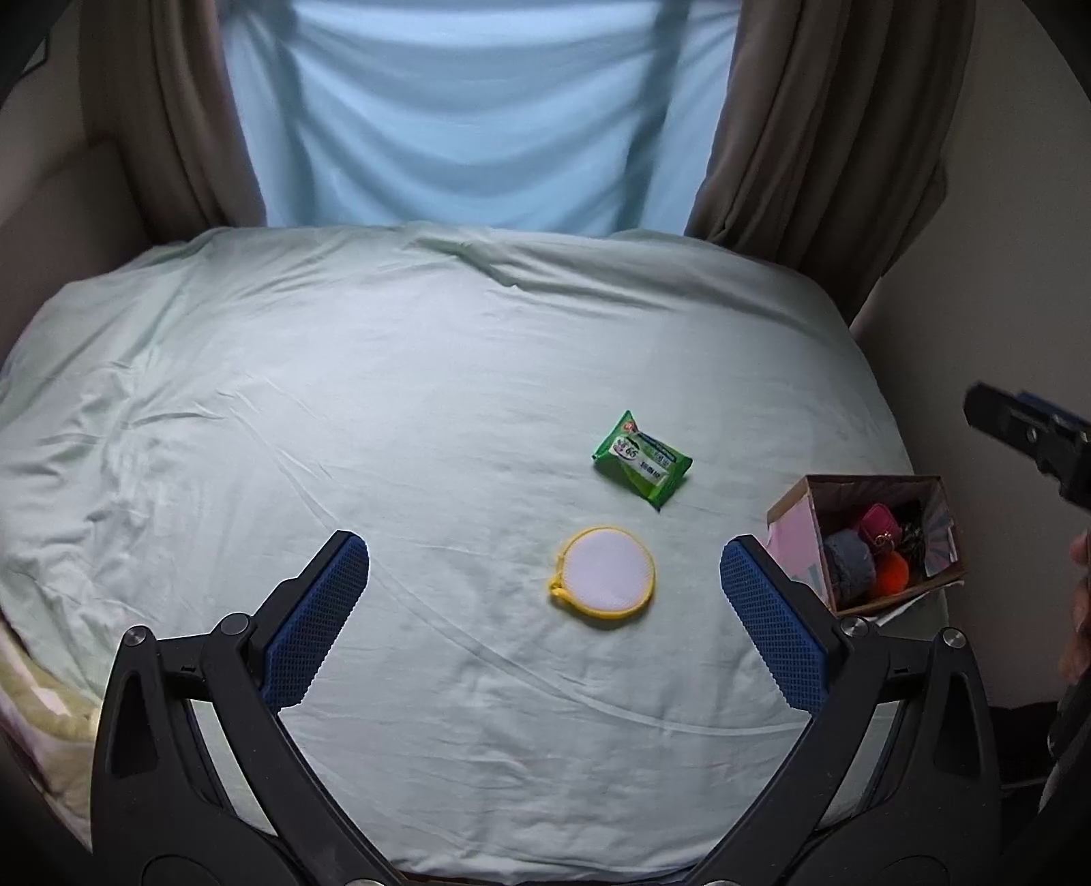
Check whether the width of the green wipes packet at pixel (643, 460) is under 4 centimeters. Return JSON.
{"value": false}
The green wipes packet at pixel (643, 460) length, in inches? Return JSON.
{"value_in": 4.1}
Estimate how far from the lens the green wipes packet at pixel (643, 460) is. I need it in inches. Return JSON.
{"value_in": 18.4}
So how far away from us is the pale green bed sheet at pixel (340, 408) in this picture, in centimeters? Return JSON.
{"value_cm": 49.7}
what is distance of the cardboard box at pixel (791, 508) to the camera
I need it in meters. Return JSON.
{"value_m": 0.419}
